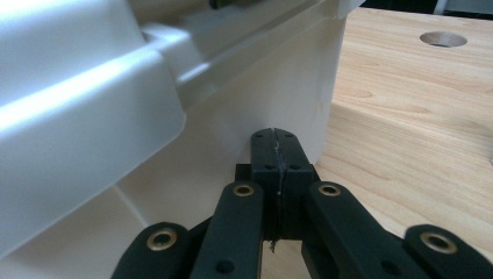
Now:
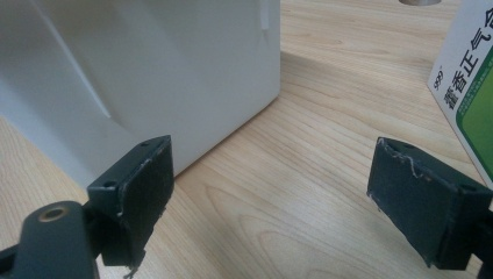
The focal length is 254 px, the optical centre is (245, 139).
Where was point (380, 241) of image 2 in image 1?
out of view
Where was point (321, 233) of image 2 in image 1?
out of view
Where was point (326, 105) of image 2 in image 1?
[376, 190]
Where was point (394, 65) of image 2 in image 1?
[442, 130]
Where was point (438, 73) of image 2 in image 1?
out of view
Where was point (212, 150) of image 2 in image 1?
hidden
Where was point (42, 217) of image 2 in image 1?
on the gripper
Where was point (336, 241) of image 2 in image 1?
out of view
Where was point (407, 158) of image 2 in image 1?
on the gripper
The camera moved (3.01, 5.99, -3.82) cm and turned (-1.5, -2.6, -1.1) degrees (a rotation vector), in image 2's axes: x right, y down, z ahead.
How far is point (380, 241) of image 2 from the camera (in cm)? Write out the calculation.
Match in image 1: out of view, so can't triangulate
Depth by eye: about 12.5 cm
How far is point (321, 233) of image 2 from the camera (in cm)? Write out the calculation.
Match in image 1: out of view, so can't triangulate
Depth by eye: about 13.1 cm
